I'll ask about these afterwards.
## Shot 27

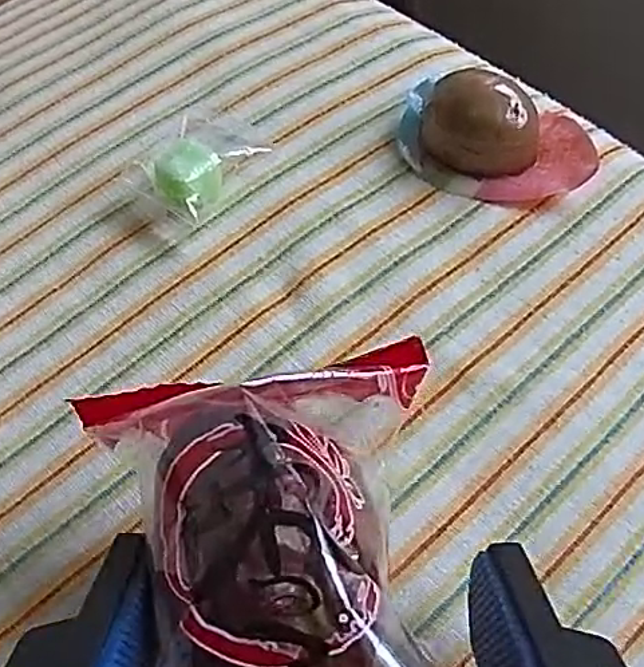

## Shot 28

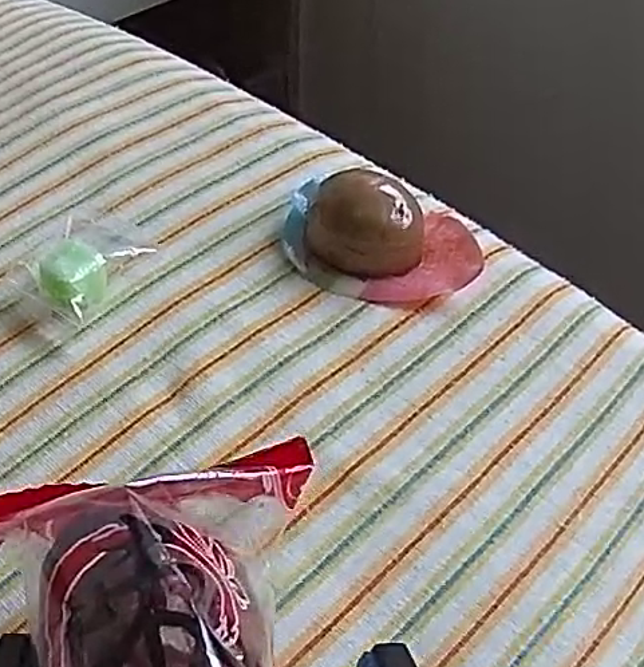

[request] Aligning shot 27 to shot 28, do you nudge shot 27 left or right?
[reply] left
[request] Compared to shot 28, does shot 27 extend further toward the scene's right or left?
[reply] left
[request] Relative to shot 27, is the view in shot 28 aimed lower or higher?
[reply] higher
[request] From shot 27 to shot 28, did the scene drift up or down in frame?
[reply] down
